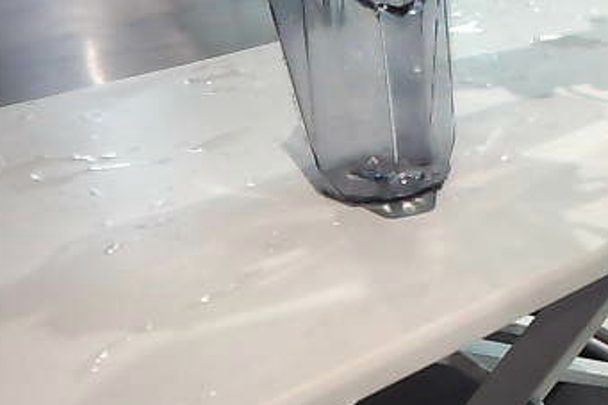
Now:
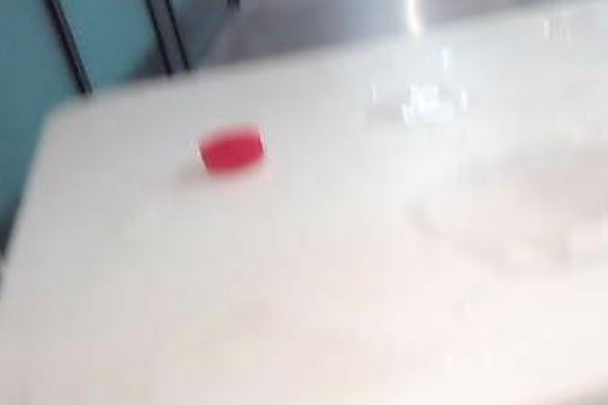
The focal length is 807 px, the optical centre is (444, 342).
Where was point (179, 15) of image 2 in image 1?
out of view
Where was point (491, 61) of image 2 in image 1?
[133, 123]
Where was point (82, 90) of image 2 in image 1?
out of view
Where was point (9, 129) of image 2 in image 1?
out of view
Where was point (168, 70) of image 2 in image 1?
out of view
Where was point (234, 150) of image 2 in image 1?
out of view
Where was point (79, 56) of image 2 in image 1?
out of view
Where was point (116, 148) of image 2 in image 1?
out of view
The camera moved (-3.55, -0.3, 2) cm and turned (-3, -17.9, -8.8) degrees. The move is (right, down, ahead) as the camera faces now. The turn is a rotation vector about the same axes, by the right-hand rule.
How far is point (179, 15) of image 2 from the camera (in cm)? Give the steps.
Match in image 1: out of view, so can't triangulate
Depth by eye ≈ 354.8 cm
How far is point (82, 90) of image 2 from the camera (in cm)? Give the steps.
Match in image 1: out of view, so can't triangulate
Depth by eye ≈ 250.2 cm
